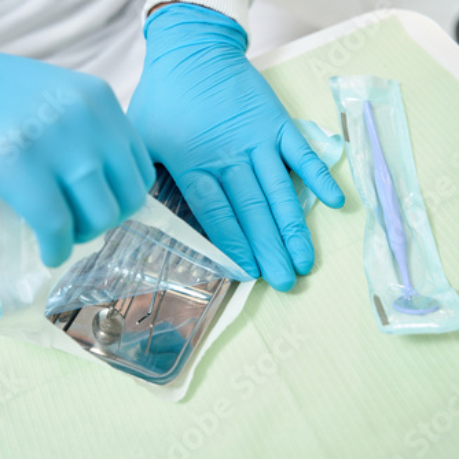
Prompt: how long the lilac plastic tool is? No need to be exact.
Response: The physical length of the lilac plastic tool comes to roughly 14 cm.

